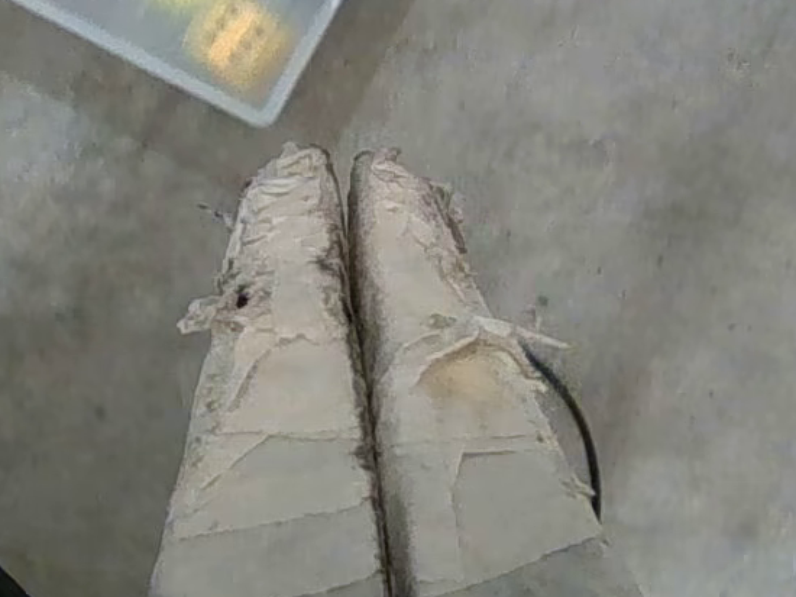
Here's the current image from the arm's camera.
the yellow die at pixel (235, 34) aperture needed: 5.6 centimetres.
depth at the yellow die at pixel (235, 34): 56.7 centimetres.
